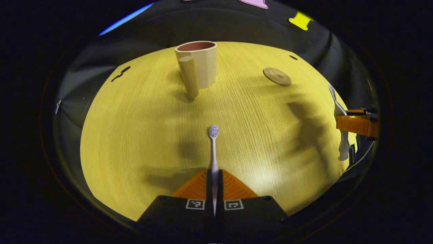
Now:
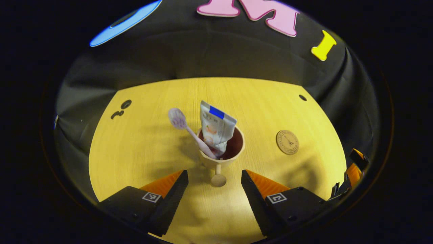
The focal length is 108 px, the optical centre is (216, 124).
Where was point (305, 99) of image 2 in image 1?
[296, 59]
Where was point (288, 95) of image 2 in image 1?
[277, 55]
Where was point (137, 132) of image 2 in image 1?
[133, 82]
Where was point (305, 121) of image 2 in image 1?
[298, 72]
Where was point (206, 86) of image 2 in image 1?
hidden
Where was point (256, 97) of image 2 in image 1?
[243, 52]
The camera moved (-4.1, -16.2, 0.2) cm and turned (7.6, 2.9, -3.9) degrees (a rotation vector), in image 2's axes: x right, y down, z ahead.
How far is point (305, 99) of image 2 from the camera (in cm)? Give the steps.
Match in image 1: (296, 59)
Lens distortion: too large to triangulate
Depth ≈ 44.6 cm
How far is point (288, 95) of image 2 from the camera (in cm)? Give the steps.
Match in image 1: (277, 55)
Lens distortion: too large to triangulate
Depth ≈ 43.4 cm
